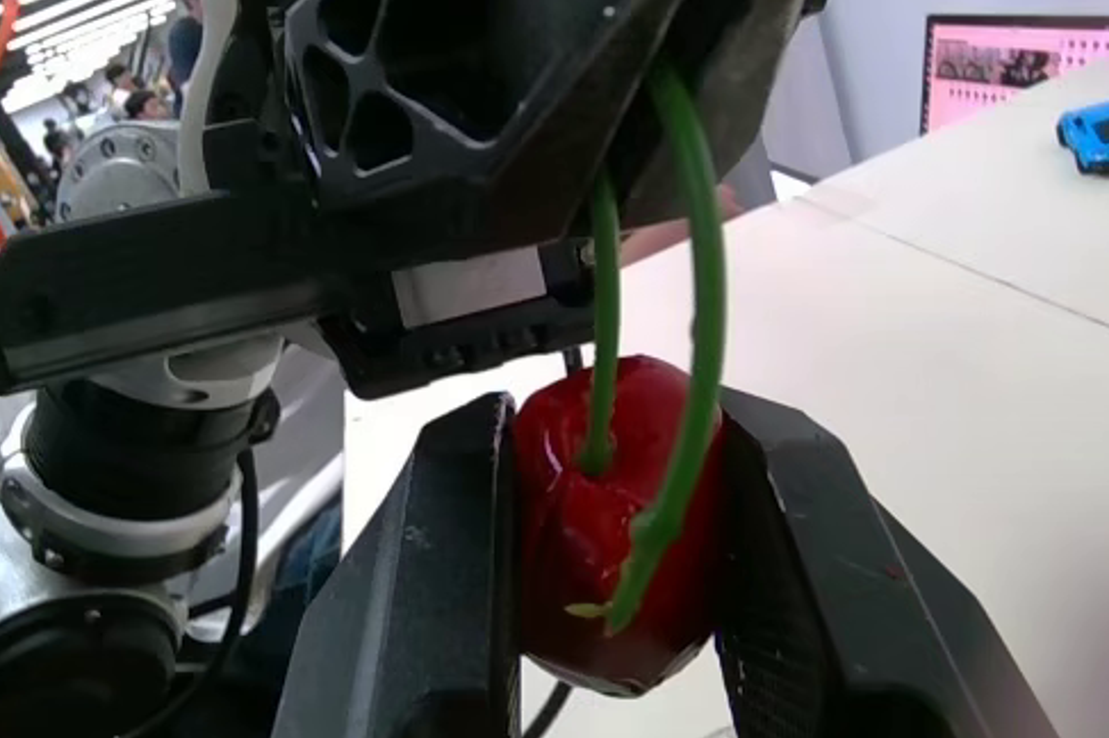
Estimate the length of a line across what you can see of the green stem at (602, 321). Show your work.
Actual size ≈ 2.4 cm
Opposite edges: (593, 475), (610, 188)
Size in pixels = √((610 - 593)² + (475 - 188)²) = 288 px
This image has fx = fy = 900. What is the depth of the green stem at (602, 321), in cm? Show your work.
Distance from the camera = focal length × actual size / size in pixels = 900 × 2.4 / 288 = 7.5 cm
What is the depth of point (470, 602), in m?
0.06
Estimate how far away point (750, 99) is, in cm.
6.3
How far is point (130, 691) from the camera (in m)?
0.28
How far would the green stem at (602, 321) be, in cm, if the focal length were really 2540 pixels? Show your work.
Distance from the camera = focal length × actual size / size in pixels = 2540 × 2.4 / 288 = 21.2 cm
